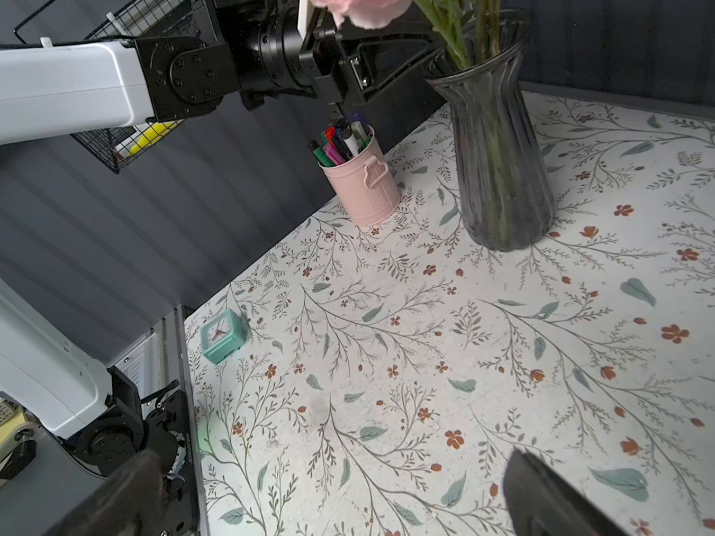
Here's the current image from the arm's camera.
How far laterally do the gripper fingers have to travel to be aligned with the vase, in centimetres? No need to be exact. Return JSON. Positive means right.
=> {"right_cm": 18}
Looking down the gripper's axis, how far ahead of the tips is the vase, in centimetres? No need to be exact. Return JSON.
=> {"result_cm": 31}
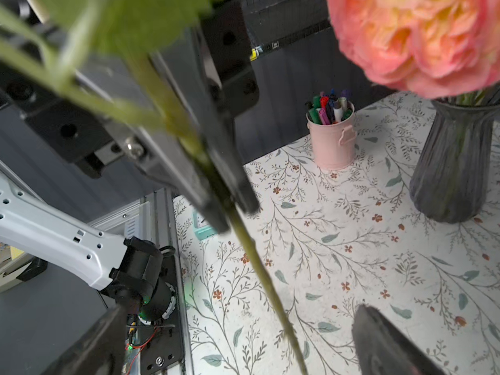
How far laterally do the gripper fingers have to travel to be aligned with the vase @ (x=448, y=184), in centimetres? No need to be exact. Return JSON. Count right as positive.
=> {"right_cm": 30}
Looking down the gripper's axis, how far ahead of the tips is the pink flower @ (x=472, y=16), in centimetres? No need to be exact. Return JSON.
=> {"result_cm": 3}
